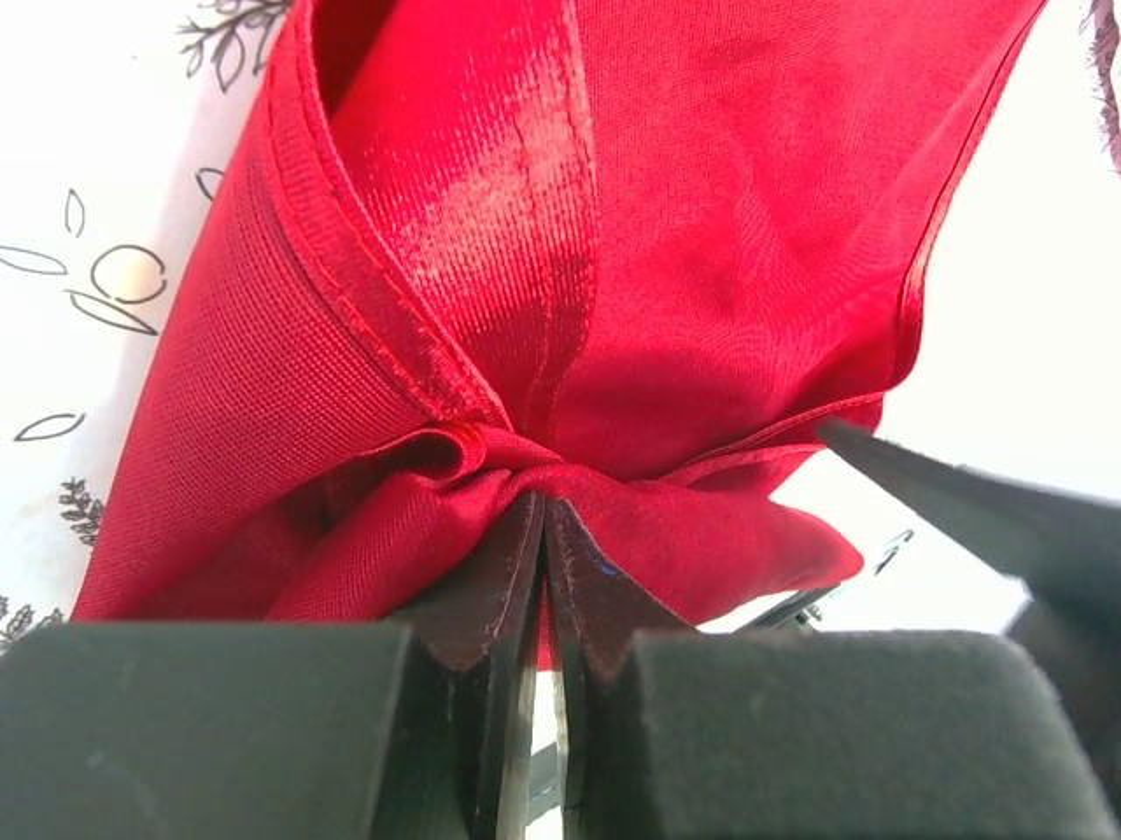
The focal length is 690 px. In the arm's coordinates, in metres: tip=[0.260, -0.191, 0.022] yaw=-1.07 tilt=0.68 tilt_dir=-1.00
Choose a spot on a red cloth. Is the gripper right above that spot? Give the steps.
Red cloth: pixel (582, 252)
Going straight down, the gripper lands at: (517, 485)
Offset right in the image ≈ 0.011 m
Offset up in the image ≈ 0.059 m
Image right, in the arm's axes = (cos(yaw), sin(yaw)) = (cos(-1.07), sin(-1.07)) = (0.480, -0.877)
Image up, in the arm's axes = (-sin(yaw), cos(yaw)) = (0.877, 0.480)
Move = offset right * image right + offset up * image up = 0.011 * (0.480, -0.877) + 0.059 * (0.877, 0.480) = (0.057, 0.019) m
New position = tip + move = (0.260, -0.191) + (0.057, 0.019) = (0.317, -0.172) m
Distance to move = sqrt(0.057^2 + 0.019^2) = 0.060 m
Lined up (within 0.02 m)? 0.060 >= 0.02, so no
